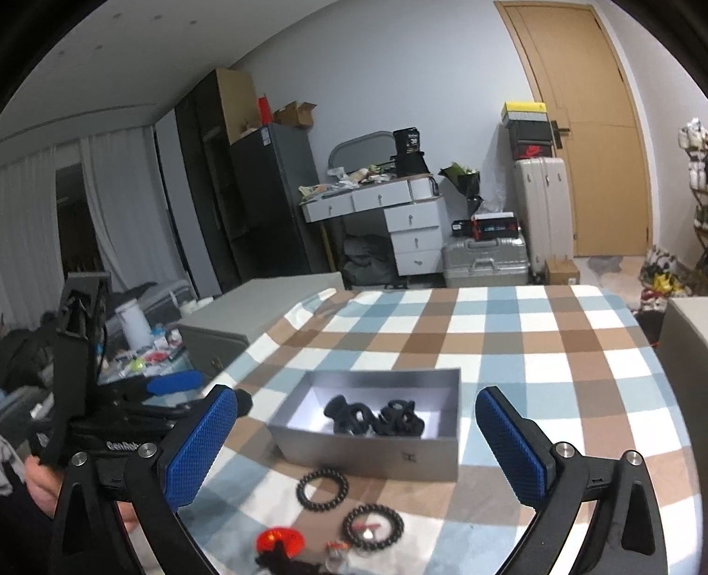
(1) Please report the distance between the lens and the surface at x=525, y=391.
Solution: 28 cm
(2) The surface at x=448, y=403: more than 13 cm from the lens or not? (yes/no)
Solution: Yes
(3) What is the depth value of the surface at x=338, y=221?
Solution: 240 cm
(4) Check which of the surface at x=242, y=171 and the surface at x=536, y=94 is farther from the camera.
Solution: The surface at x=242, y=171
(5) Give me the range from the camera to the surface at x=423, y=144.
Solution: 193 cm
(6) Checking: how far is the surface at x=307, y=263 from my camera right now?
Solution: 218 cm
